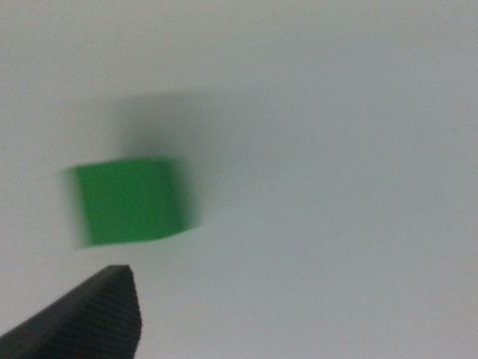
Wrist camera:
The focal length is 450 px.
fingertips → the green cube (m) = 0.168
